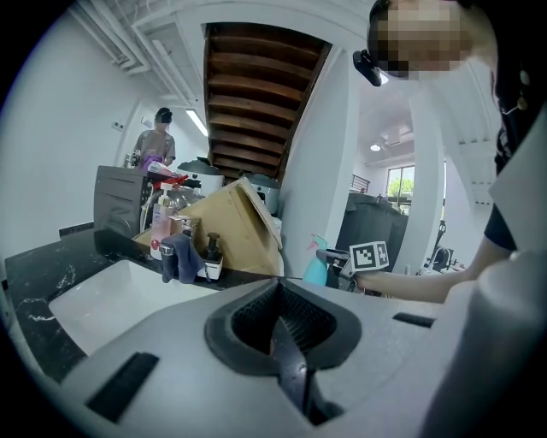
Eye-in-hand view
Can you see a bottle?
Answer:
Yes.
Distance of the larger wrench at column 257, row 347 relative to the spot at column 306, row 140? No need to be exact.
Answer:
Not found.
